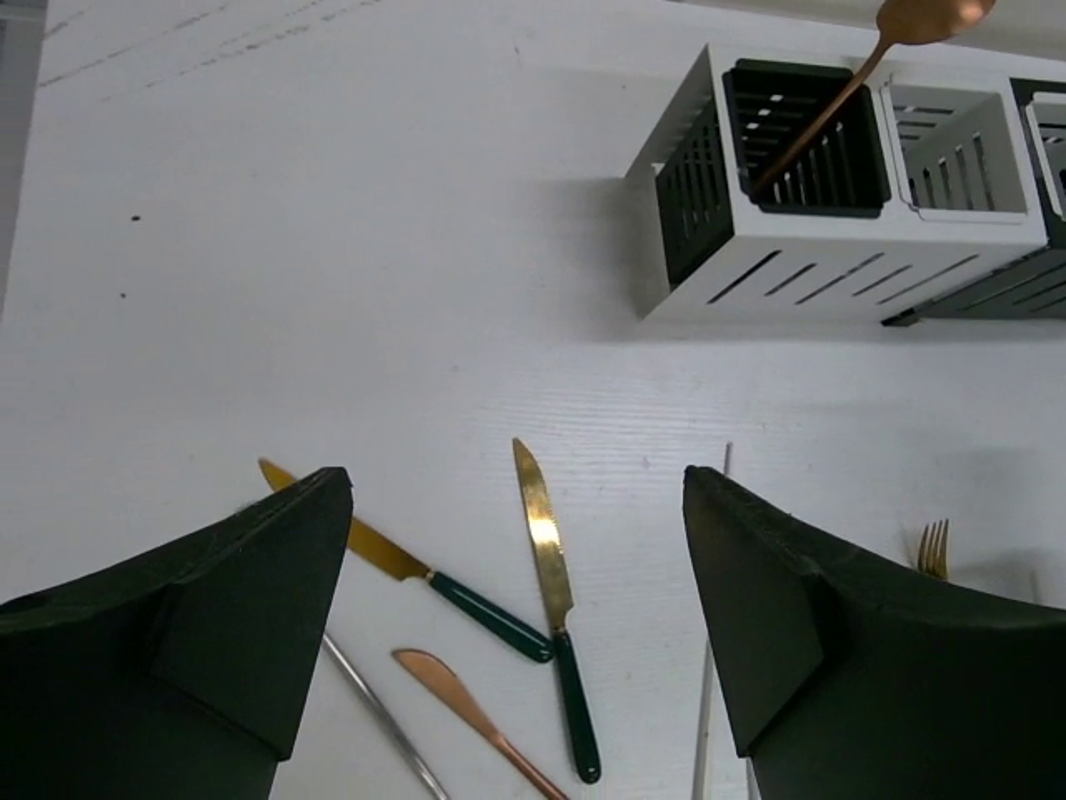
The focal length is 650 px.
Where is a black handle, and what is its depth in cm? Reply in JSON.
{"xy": [527, 640], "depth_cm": 36.7}
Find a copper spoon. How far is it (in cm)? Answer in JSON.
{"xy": [896, 29], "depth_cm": 32.2}
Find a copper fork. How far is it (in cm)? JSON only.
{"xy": [935, 537], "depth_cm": 44.1}
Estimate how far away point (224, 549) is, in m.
0.095
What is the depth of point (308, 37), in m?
0.430
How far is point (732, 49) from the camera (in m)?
0.332
